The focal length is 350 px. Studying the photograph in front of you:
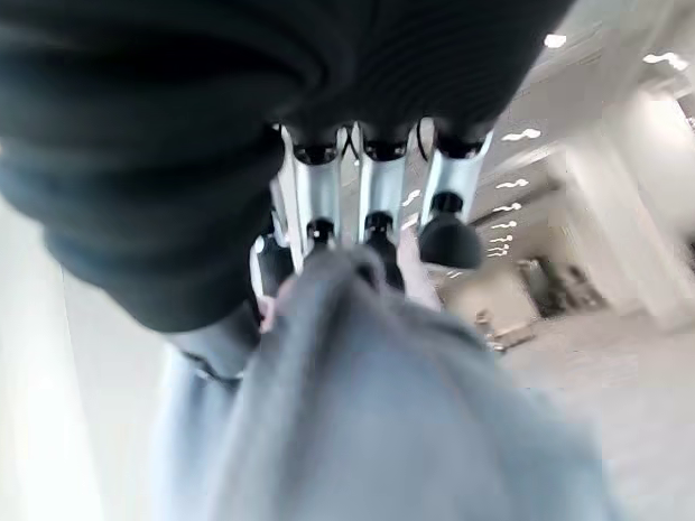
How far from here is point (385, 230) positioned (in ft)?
0.546

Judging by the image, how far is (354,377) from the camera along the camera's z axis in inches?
3.52

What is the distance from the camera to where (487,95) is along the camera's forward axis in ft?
0.286

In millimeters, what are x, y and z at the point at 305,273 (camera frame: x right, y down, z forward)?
(-12, 4, 101)

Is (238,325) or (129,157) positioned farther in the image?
(238,325)

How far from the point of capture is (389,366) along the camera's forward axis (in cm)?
9.2

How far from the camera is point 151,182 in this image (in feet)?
0.203

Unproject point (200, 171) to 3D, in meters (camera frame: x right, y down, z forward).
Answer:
(-0.027, -0.016, 0.065)

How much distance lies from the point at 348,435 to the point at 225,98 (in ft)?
0.241

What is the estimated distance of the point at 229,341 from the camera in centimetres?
9.2

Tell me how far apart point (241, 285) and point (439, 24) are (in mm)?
69

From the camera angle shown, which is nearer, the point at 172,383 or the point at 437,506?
the point at 437,506

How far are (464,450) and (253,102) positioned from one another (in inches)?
3.38

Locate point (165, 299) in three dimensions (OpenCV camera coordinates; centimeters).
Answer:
(-4.2, 0.9, 8.0)

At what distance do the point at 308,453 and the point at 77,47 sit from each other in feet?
0.273

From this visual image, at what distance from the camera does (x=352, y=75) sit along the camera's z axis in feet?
0.242

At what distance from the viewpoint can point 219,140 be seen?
63mm

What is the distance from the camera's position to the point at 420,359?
9.5 cm

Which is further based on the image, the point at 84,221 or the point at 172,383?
the point at 172,383

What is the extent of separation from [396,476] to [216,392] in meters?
0.050

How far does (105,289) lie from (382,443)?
71mm
